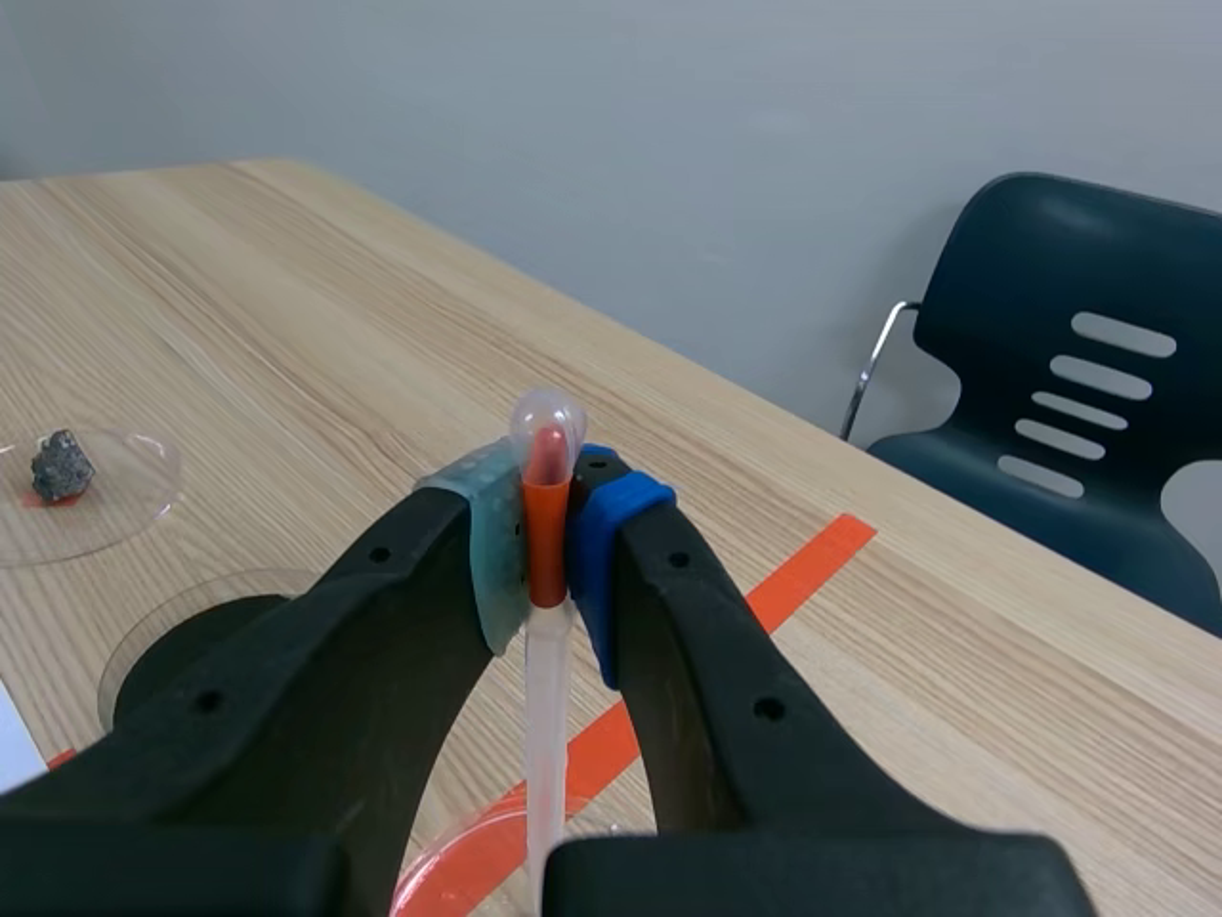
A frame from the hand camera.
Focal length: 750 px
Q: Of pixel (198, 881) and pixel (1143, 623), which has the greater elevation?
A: pixel (198, 881)
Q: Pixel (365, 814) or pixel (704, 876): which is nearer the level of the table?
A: pixel (365, 814)
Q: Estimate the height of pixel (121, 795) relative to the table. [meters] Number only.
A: 0.181
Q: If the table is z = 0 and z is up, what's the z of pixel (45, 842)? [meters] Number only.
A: 0.185
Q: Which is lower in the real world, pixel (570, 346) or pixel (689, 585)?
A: pixel (570, 346)
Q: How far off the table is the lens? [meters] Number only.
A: 0.232
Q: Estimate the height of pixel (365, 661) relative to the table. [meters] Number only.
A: 0.172
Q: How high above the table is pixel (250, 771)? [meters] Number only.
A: 0.178
